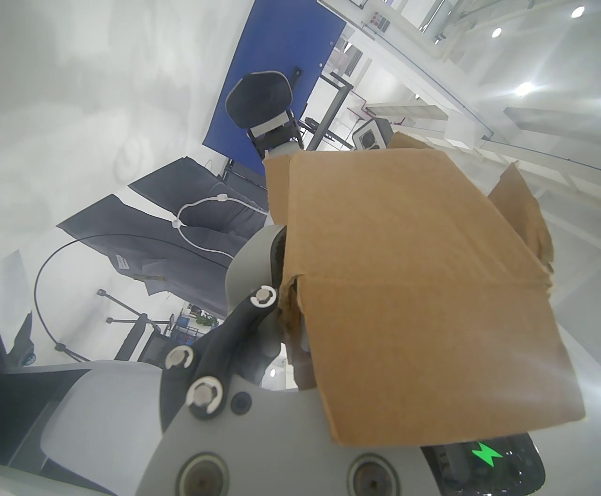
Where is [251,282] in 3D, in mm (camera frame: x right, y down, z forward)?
(-18, 15, 99)

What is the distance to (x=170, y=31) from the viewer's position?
0.22 metres

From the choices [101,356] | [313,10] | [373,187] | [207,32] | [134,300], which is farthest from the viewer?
[134,300]

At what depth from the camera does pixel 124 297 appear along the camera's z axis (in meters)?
2.21

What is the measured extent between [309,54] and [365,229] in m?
0.61

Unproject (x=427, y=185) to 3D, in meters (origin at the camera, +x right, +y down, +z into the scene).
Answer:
(0.063, -0.029, 0.102)

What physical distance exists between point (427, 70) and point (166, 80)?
22.560ft

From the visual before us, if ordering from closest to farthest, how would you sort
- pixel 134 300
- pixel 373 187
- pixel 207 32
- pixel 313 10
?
pixel 373 187
pixel 207 32
pixel 313 10
pixel 134 300

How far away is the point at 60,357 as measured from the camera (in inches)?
58.25

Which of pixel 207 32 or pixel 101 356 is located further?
pixel 101 356

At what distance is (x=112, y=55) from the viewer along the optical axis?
16.9 cm

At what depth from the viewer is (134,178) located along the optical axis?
11.88 inches

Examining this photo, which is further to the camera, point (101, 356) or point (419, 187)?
point (101, 356)

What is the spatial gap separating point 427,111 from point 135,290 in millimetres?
7506

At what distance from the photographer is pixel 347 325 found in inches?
2.52

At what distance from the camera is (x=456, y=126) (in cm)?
509.7

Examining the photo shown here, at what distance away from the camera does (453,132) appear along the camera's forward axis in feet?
16.85

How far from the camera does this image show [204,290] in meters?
0.67

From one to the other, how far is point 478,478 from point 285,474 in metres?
0.63

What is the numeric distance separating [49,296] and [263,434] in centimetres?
186.0

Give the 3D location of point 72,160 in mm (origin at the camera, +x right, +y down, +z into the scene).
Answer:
(-191, -76, 183)

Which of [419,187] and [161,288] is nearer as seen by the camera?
[419,187]
